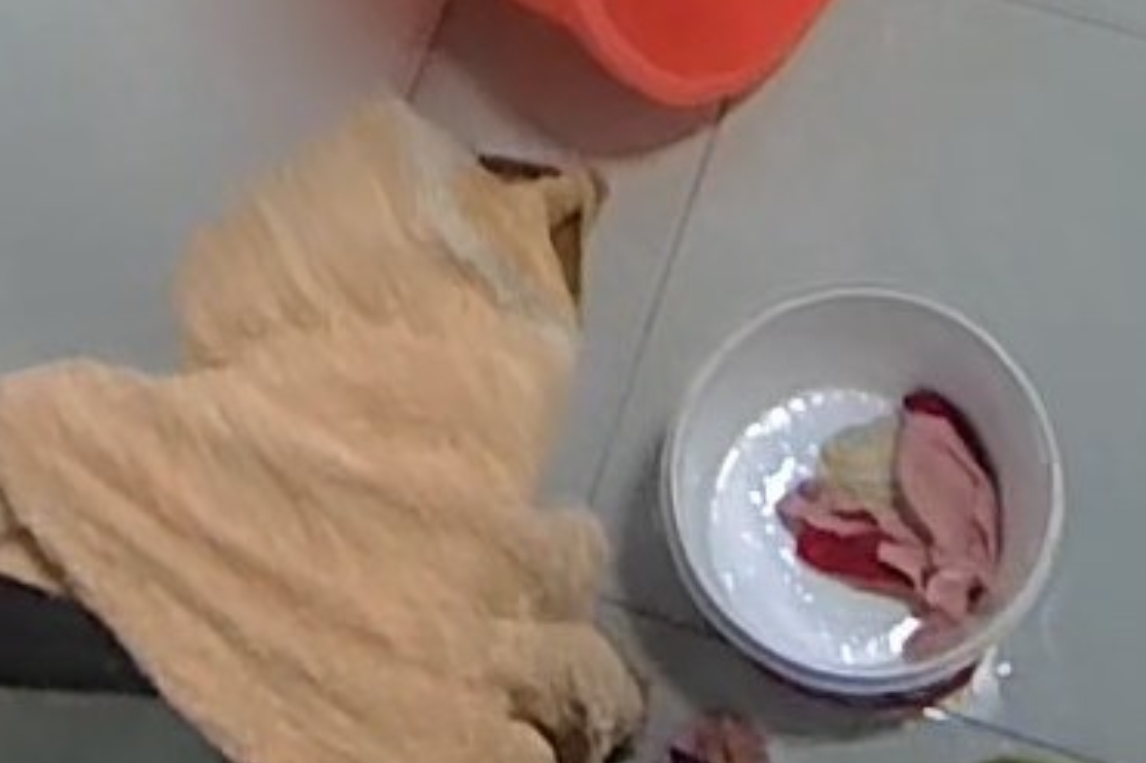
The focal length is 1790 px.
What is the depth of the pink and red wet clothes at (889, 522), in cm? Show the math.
Edges: (819, 449), (991, 598)
Actual size: about 18.2 cm
Apparent size = sqrt((991 - 819)^2 + (598 - 449)^2) = 228 px
Depth = focal length * actual size / apparent size = 1790 * 18.2 / 228 = 142.9 cm
